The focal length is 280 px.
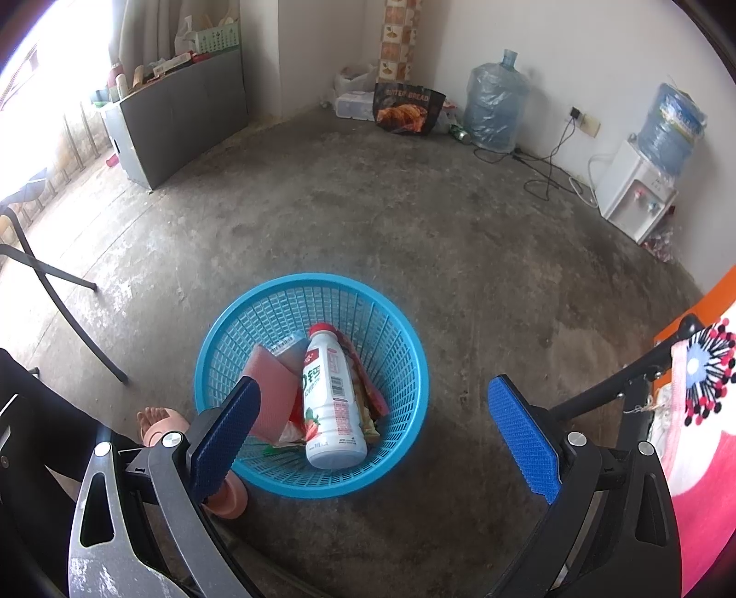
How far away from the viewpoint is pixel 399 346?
1.028ft

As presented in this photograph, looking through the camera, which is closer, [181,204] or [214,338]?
[214,338]

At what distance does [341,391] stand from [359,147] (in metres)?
0.894

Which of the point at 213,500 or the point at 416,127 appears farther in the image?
the point at 416,127

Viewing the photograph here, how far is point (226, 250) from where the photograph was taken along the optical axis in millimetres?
601

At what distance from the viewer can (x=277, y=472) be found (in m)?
0.238

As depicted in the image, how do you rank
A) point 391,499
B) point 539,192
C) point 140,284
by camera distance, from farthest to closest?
1. point 539,192
2. point 140,284
3. point 391,499

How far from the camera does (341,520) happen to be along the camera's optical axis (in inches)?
13.33

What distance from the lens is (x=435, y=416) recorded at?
0.446 m

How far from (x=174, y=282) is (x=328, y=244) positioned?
15.24 inches

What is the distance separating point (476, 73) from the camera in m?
0.808

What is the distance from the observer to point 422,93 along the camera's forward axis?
2.770 feet

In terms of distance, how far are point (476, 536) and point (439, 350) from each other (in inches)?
13.98

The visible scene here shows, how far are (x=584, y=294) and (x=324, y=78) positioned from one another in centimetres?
144.3

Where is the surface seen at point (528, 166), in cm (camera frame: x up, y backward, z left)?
(59.9, -99.8, -66.2)

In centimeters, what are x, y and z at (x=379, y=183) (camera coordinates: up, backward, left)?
(35.4, -77.9, -1.0)

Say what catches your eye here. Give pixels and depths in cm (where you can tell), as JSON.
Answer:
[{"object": "blue mesh basket", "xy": [313, 387]}, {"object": "white milk bottle", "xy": [331, 400], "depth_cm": 27.2}]

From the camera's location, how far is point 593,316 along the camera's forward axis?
1.958 ft
